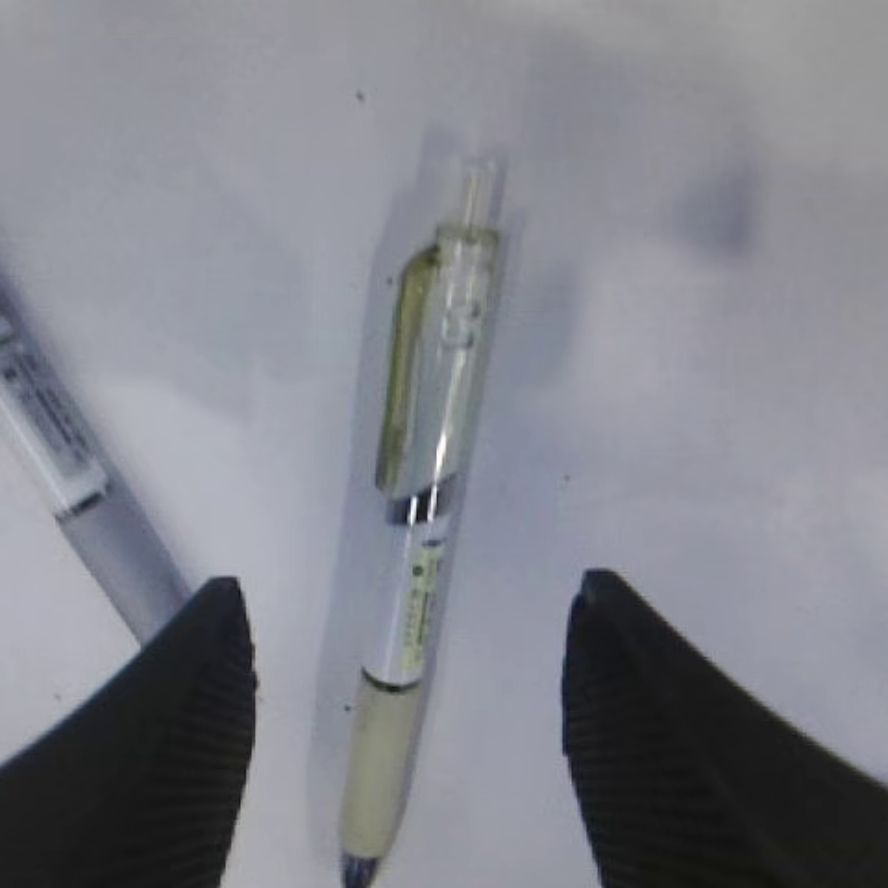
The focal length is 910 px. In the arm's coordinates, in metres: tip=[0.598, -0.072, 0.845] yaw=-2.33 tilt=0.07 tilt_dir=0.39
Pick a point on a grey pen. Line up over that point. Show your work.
Grey pen: at (21, 409)
Where the gripper would land: (411, 460)
Gap right in the image ≈ -0.070 m
Gap up in the image ≈ 0.007 m
Image right, in the arm's axes = (cos(yaw), sin(yaw)) = (cos(-2.33), sin(-2.33)) = (-0.688, -0.725)
Image up, in the arm's axes = (-sin(yaw), cos(yaw)) = (0.725, -0.688)
Move = gap right × image right + gap up × image up = -0.070 × (-0.688, -0.725) + 0.007 × (0.725, -0.688) = (0.053, 0.046) m
Goal = tip + move = (0.598, -0.072) + (0.053, 0.046) = (0.651, -0.026) m
Distance to move = √(0.053² + 0.046²) = 0.070 m
Lined up to begin with (within 0.02 m)? 0.070 ≥ 0.02, so no
